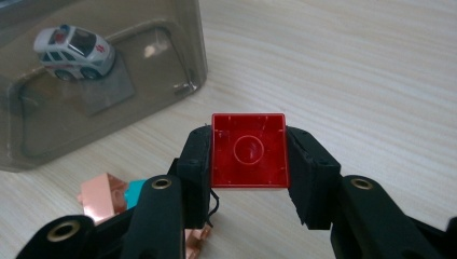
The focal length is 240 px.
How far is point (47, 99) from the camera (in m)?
0.237
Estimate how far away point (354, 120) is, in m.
0.194
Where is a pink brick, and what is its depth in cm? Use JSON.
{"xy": [101, 195], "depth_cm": 15.5}
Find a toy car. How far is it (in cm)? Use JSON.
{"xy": [74, 50], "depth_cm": 21.5}
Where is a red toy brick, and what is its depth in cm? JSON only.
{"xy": [248, 149], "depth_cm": 9.7}
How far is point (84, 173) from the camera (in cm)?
19.8
